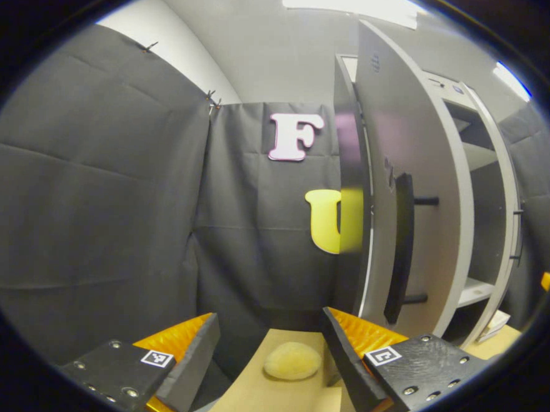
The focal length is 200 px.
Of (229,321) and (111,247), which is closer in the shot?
(111,247)

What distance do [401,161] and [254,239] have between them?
2.416 ft

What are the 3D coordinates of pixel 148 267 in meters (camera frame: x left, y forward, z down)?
(0.467, 0.600, 0.255)

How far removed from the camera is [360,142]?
0.361 meters

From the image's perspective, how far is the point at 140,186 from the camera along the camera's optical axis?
1.987 ft

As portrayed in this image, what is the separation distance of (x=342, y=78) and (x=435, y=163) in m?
0.434

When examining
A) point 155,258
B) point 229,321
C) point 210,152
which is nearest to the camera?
point 155,258

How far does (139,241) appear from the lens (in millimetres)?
583

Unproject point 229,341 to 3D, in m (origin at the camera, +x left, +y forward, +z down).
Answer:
(0.236, 0.804, 0.812)

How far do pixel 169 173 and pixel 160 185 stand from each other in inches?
3.01

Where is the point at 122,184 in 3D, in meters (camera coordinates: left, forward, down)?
(0.512, 0.530, -0.089)

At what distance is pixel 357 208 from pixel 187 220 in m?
0.733

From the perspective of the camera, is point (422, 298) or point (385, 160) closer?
point (422, 298)

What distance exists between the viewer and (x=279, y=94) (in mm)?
2501

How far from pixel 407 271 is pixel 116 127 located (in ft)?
2.706

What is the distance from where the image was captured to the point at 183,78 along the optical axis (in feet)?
2.555

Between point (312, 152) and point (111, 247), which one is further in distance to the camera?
point (312, 152)

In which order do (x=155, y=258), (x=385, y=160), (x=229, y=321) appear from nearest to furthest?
(x=385, y=160) < (x=155, y=258) < (x=229, y=321)

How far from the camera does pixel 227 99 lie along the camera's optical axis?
6.834ft

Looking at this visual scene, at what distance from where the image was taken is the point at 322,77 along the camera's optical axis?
2014 millimetres

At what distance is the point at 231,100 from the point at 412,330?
2756 mm

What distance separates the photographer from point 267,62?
1813mm

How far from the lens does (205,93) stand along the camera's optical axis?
3.258 feet
